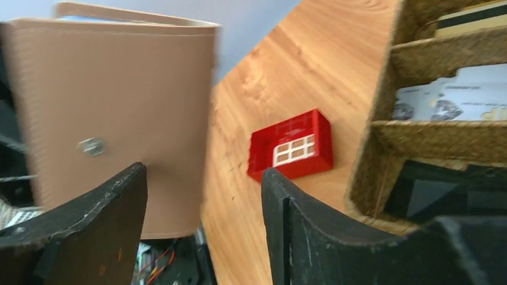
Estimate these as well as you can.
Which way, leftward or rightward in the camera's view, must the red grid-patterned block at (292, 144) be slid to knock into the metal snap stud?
Leftward.
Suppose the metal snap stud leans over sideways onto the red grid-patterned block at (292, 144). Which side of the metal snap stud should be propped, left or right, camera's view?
Right.
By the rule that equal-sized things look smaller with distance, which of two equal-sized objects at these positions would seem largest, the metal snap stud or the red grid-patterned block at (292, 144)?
The metal snap stud.
